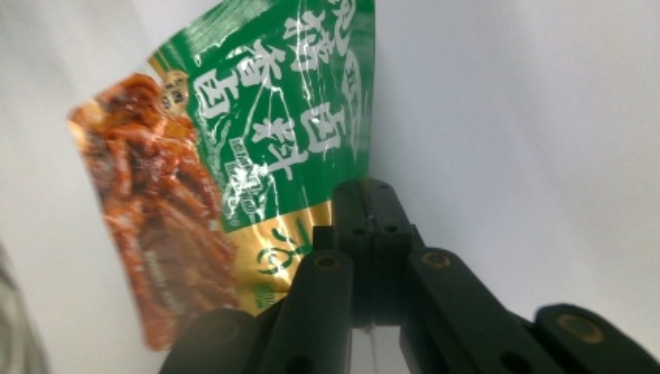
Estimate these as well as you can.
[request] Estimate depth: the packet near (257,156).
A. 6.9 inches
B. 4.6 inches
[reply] A
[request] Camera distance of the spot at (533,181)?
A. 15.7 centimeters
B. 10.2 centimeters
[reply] A
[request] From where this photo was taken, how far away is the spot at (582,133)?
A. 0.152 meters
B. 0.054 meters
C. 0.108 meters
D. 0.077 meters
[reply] A
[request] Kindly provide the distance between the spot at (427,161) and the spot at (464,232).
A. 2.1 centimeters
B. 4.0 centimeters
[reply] B
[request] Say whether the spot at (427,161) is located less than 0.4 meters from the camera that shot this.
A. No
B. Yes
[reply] B
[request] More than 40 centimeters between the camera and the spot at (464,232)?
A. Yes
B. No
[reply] B
